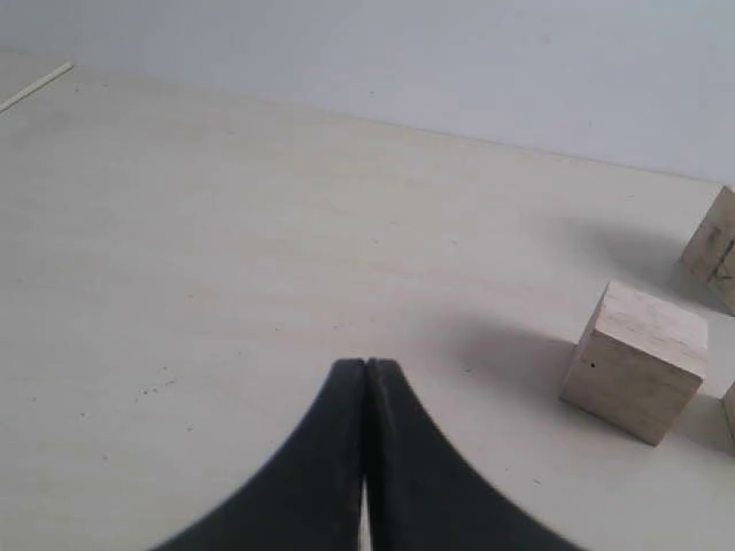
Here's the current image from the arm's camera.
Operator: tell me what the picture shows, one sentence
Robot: A dark gripper points out over a pale, speckled wooden surface with a few wooden blocks on the right and a thin light stick at the top left.
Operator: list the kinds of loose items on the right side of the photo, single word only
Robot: Blocks
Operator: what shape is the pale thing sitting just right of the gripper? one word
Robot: Cuboid
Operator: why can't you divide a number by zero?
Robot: Because no single number multiplied by zero gives back the original number.
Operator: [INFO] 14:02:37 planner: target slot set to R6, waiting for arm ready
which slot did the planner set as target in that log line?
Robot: Slot R6
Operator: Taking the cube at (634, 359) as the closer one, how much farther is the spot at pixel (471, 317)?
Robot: 9.3 cm
